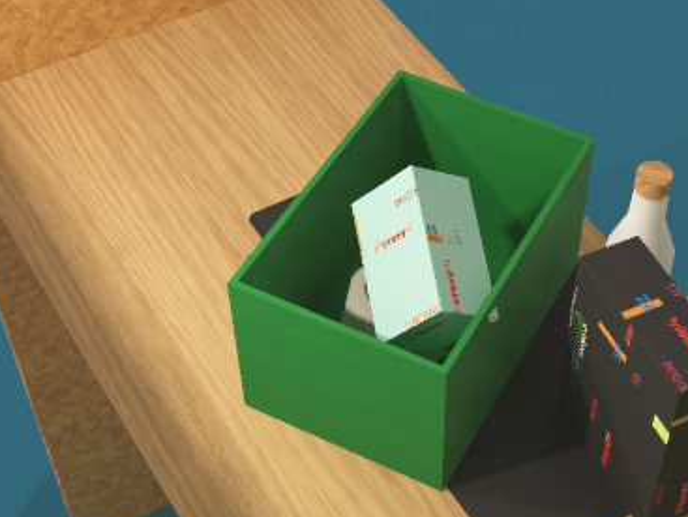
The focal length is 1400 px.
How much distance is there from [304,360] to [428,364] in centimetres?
12.9

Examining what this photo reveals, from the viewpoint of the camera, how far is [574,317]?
3.827ft

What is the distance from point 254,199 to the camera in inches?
57.27

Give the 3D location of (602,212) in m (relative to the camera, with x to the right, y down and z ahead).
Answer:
(0.504, -0.090, 2.709)

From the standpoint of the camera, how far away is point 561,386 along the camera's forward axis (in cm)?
124.7

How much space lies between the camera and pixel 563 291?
136.0 cm

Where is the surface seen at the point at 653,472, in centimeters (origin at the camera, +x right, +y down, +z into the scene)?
(25.0, 17.4, 111.6)

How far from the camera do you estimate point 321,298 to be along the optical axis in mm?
1341

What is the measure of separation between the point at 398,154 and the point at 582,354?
31.6cm

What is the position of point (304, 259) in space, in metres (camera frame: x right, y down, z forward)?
(-0.035, 0.001, 1.268)

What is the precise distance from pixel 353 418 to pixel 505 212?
29.4cm

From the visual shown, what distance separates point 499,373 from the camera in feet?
4.104

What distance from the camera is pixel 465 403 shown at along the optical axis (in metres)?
1.178

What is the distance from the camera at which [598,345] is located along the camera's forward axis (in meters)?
1.137

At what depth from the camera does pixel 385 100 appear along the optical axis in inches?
51.33

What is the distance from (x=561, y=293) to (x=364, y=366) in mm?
300
